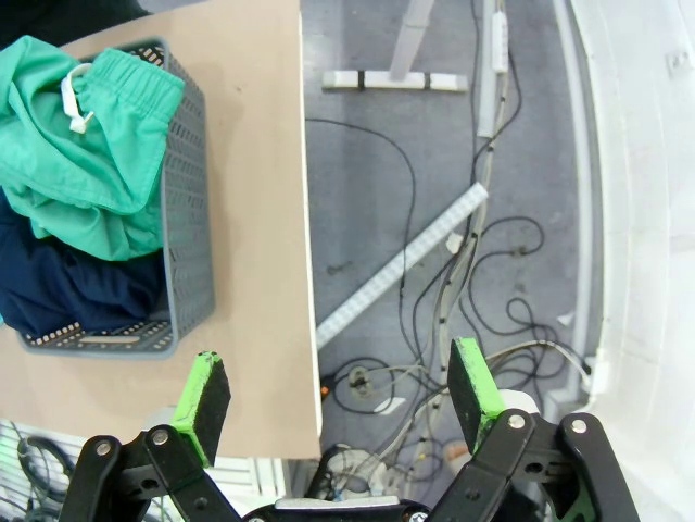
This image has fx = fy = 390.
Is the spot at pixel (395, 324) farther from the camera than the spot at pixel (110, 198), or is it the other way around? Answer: The spot at pixel (395, 324).
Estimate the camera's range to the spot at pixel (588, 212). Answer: 111.3 cm.
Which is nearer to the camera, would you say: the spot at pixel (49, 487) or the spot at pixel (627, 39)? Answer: The spot at pixel (49, 487).
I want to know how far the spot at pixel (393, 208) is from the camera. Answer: 112.2 cm.
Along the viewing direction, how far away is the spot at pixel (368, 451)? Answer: 123.0 cm.
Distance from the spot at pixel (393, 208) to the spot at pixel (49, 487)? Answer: 116.9 cm.
